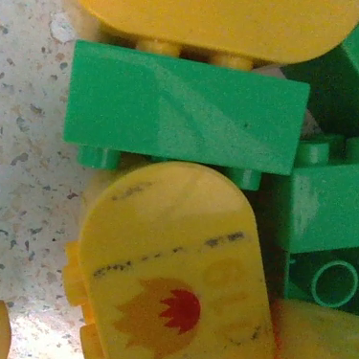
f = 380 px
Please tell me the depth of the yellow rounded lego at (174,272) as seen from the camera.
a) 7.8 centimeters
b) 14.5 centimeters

a)

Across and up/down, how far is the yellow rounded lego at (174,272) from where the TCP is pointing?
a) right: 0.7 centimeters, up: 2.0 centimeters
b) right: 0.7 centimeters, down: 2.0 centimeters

a)

